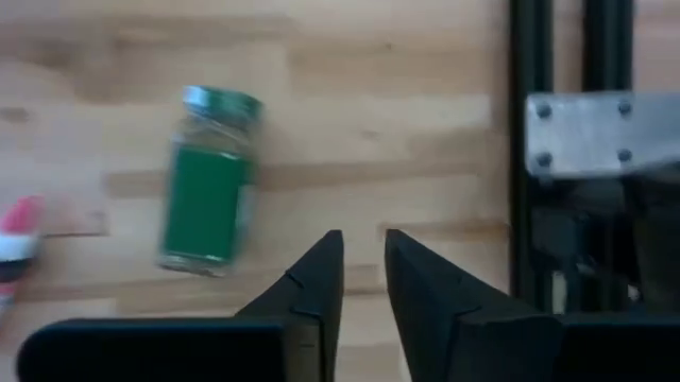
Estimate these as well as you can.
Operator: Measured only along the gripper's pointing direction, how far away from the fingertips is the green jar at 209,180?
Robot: Something like 90 mm.
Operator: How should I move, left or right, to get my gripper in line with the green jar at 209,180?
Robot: Left!
